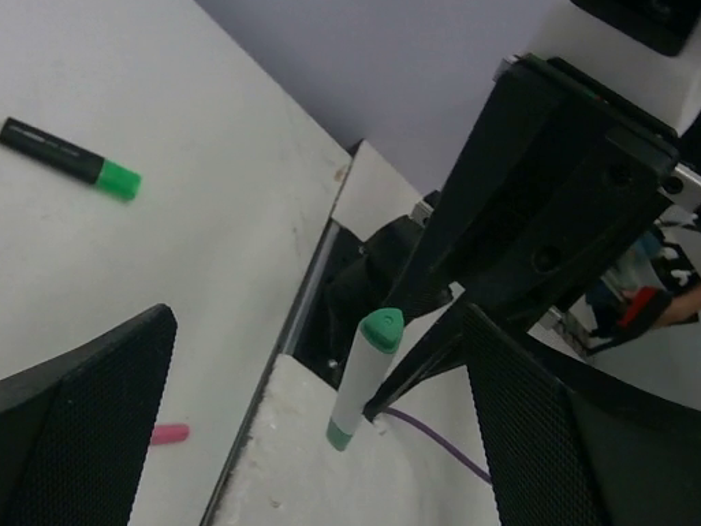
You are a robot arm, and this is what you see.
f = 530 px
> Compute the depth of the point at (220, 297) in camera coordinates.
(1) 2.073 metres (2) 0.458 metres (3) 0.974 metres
(2)
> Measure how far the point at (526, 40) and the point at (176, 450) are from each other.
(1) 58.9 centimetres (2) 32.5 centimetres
(1)
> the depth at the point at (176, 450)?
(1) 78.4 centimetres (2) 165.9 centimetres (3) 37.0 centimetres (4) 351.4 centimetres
(3)
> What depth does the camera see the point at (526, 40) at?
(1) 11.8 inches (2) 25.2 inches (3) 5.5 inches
(2)
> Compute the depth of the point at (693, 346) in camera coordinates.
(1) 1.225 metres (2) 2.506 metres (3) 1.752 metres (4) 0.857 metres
(2)
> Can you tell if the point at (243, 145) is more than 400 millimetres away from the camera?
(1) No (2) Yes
(2)
